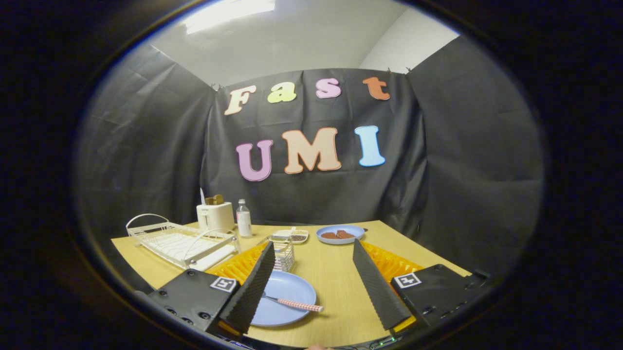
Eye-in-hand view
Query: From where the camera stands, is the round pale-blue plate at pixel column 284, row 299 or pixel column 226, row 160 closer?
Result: The round pale-blue plate at pixel column 284, row 299
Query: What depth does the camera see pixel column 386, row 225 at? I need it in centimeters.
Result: 70.4 centimetres
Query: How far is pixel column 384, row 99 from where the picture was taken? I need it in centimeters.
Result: 97.3 centimetres
